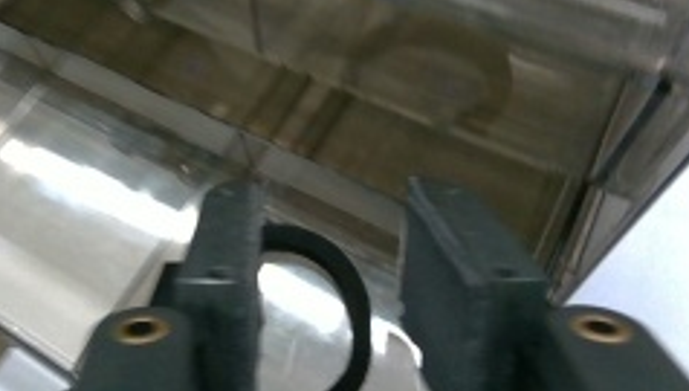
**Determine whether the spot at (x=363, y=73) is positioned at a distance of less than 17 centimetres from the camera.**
yes

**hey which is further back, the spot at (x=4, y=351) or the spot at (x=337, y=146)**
the spot at (x=337, y=146)

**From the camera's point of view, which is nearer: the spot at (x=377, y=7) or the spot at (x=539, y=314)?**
the spot at (x=539, y=314)

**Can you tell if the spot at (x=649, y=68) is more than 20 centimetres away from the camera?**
no

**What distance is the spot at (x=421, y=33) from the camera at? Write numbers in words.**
eleven centimetres

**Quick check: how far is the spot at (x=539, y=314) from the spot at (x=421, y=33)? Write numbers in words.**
six centimetres

